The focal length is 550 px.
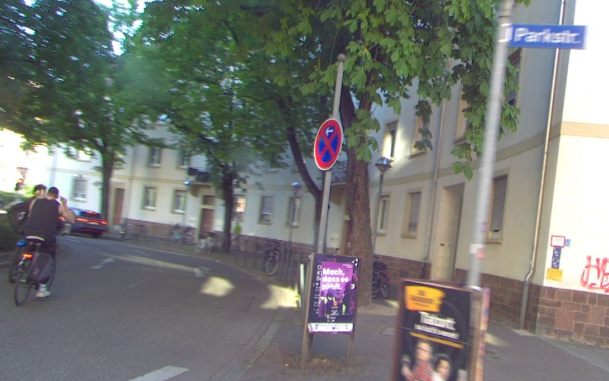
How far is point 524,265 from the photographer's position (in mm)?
11129

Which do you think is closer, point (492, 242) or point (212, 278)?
point (492, 242)

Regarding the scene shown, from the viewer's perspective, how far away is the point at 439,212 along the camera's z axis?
1783 cm

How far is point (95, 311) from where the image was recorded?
8.63m

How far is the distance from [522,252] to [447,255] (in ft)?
20.3

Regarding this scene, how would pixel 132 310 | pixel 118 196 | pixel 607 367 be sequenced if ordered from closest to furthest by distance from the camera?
1. pixel 607 367
2. pixel 132 310
3. pixel 118 196

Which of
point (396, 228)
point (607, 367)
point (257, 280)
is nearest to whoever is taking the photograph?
point (607, 367)

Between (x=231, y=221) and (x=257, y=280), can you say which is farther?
(x=231, y=221)

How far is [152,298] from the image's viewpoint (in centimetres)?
1073

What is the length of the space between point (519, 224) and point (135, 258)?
1443 centimetres

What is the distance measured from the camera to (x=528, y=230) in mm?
11190

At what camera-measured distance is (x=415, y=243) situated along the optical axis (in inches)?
769

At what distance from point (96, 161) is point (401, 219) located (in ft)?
102

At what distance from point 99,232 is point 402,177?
64.3ft

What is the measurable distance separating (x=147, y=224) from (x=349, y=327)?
37.6 metres

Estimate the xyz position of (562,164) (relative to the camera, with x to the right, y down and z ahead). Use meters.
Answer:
(4.91, -0.50, 10.04)

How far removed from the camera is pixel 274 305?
1168 centimetres

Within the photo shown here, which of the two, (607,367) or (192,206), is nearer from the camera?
(607,367)

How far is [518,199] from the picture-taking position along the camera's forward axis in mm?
11944

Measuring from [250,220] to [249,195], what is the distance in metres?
1.58

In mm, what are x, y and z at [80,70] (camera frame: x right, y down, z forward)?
(-7175, -3704, 19638)

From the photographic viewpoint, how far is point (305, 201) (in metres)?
30.7

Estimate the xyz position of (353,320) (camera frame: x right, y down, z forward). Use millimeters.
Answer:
(572, 1466, 6321)
